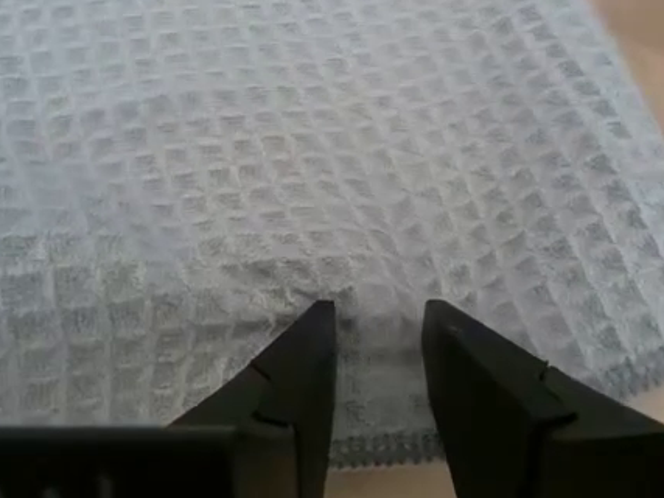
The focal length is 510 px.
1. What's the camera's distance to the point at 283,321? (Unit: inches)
4 inches
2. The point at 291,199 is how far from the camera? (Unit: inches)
5 inches
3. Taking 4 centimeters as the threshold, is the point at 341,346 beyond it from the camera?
Yes
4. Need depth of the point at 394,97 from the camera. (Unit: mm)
131 millimeters
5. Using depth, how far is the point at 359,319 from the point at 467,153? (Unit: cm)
5 centimeters
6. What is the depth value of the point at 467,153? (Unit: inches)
5 inches
